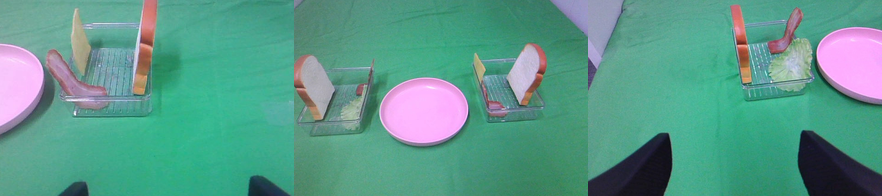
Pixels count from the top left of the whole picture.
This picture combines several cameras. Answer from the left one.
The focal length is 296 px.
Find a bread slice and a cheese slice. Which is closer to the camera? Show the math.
Bread slice: at (145, 44), depth ≈ 42.2 cm
Cheese slice: at (81, 41), depth ≈ 51.9 cm
Compare the depths: 42.2 < 51.9
Answer: bread slice
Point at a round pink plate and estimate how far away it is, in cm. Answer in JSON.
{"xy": [2, 88], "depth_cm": 48.4}
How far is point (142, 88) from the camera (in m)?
0.472
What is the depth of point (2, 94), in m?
0.473
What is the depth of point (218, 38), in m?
0.595
